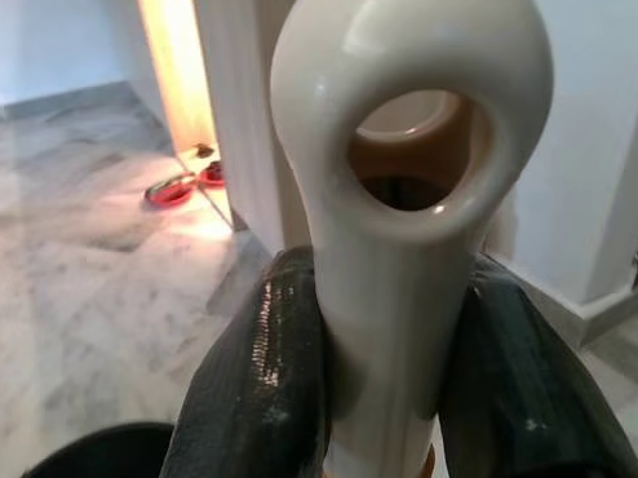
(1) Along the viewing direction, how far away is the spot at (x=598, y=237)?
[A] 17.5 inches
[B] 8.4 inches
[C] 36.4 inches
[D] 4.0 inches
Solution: [C]
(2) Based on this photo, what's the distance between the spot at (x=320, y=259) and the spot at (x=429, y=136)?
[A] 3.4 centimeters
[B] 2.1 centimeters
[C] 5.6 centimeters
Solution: [B]
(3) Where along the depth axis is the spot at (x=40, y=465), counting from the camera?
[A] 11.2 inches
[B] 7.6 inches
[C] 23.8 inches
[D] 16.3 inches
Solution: [C]
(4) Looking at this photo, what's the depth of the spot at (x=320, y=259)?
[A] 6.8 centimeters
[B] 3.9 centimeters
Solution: [A]
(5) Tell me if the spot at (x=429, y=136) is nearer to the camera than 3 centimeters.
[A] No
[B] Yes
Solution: [A]
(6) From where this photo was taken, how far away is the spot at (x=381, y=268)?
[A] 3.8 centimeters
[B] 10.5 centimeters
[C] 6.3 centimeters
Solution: [C]
